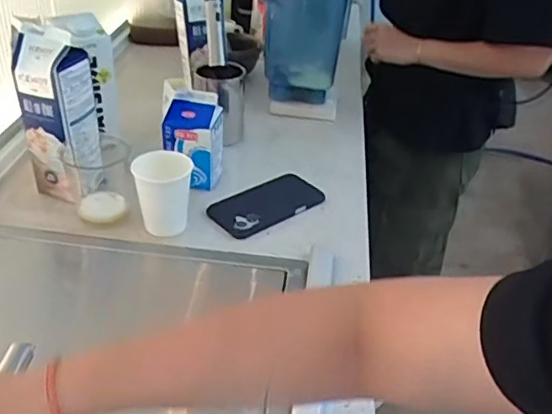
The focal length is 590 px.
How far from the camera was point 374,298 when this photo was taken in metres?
0.364

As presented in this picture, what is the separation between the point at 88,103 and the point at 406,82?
575mm

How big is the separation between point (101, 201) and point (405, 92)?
0.583 meters

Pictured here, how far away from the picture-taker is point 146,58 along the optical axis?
50.03 inches

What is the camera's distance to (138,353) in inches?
14.52

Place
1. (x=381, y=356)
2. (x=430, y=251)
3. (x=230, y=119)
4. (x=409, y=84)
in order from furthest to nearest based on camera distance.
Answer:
(x=430, y=251) > (x=409, y=84) > (x=230, y=119) > (x=381, y=356)

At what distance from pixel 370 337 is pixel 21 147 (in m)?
0.605

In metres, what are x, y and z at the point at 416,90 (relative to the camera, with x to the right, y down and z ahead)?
(0.251, -0.208, 1.058)

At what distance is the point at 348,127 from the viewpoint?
1028 mm

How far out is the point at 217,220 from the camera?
79.2 centimetres

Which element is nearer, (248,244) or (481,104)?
(248,244)

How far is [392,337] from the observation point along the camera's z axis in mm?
354

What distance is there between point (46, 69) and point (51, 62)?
0.010 metres

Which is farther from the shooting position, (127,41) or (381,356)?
(127,41)

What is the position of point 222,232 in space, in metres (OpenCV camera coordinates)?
(-0.070, 0.034, 0.770)

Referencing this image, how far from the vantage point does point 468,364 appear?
13.55 inches

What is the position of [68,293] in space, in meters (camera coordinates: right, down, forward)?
(-0.307, 0.128, 0.864)

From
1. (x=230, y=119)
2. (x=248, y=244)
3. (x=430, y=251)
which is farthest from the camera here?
(x=430, y=251)

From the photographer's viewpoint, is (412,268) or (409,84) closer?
(409,84)

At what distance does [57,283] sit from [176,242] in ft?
0.753

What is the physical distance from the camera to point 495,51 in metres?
0.965

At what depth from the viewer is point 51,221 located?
0.798 metres

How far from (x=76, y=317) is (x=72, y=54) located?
39.1 cm
